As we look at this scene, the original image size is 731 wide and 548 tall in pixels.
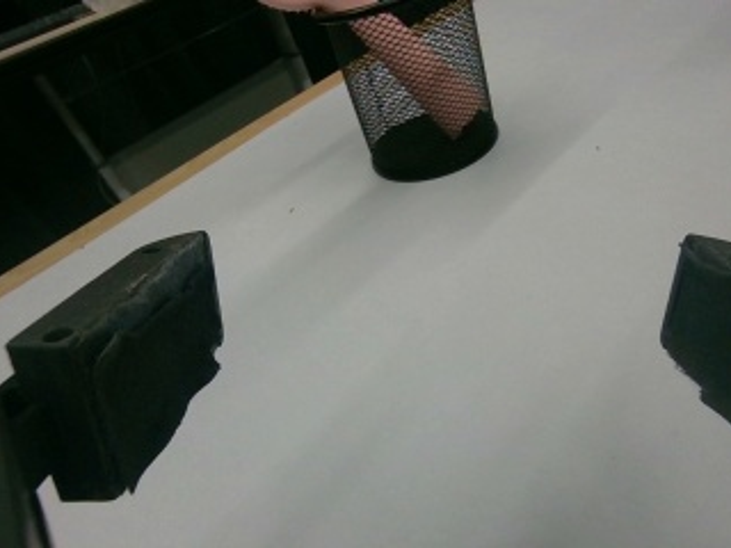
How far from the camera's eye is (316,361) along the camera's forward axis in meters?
0.21

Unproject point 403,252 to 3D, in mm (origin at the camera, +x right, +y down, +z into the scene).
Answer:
(19, -11, 248)

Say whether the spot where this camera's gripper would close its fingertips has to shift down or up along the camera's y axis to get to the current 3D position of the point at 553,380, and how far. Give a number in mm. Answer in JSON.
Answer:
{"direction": "down", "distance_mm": 34}

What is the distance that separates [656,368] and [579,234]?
0.08m

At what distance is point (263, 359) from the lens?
22.3cm

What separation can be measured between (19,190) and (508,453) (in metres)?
1.73

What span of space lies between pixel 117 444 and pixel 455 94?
9.77 inches

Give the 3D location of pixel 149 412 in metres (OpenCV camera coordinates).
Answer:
(-0.032, 0.021, 0.077)

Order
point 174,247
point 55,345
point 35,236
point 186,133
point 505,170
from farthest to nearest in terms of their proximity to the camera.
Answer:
point 186,133
point 35,236
point 505,170
point 174,247
point 55,345

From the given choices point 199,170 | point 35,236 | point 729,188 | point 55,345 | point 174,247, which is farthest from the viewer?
point 35,236

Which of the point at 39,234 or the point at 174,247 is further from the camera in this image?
the point at 39,234

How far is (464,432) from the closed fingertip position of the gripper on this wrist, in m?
0.07

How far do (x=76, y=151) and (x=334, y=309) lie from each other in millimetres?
1605

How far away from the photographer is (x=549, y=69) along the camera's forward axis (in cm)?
36.1

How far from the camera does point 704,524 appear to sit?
118mm

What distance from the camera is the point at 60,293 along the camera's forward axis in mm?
341

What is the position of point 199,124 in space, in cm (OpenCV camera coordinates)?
(-57.7, -52.6, 179.3)

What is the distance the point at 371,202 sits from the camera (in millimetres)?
298

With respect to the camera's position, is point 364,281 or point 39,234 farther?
point 39,234

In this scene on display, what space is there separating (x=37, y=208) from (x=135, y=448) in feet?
5.72

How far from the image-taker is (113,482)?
0.231 ft

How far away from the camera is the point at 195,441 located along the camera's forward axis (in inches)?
7.89

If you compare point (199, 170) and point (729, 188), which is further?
point (199, 170)

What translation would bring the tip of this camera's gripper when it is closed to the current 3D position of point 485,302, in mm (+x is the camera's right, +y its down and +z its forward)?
(31, 10, 93)

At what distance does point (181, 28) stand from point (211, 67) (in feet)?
0.51

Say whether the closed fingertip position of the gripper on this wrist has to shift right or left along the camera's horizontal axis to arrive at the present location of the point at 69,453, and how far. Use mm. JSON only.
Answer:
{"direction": "left", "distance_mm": 59}

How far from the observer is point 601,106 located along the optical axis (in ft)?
0.97
